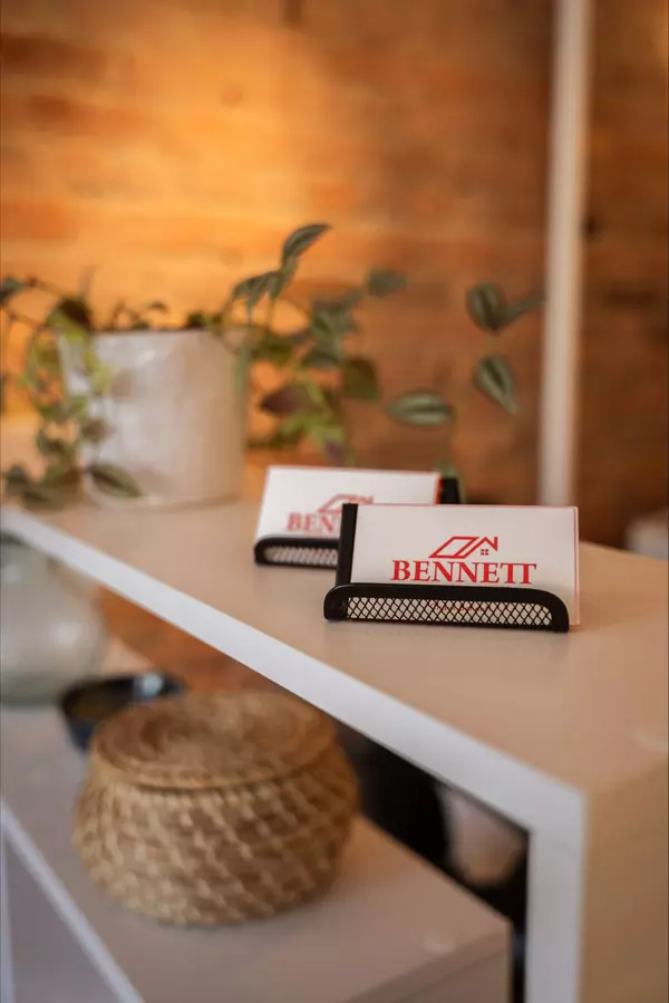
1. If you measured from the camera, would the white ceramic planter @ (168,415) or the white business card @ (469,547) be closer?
the white business card
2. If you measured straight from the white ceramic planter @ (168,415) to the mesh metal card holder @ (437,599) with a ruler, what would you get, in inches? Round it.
12 inches
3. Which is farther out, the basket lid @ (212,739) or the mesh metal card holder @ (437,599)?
the basket lid
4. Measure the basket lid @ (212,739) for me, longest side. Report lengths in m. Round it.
0.13 meters
